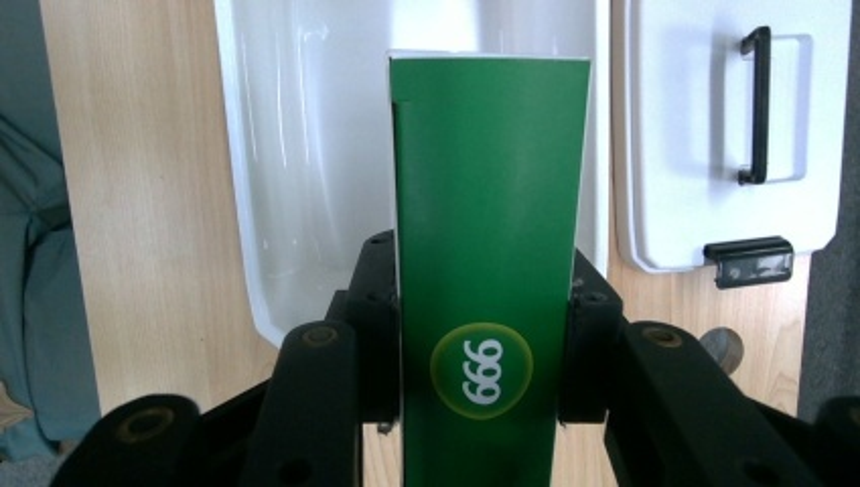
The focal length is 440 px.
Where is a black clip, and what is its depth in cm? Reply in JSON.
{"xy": [753, 260], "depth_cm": 33.7}
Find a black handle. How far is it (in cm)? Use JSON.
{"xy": [757, 41], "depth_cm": 30.2}
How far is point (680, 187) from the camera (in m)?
0.331
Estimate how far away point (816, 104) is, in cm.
33.5
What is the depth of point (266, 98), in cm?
30.4
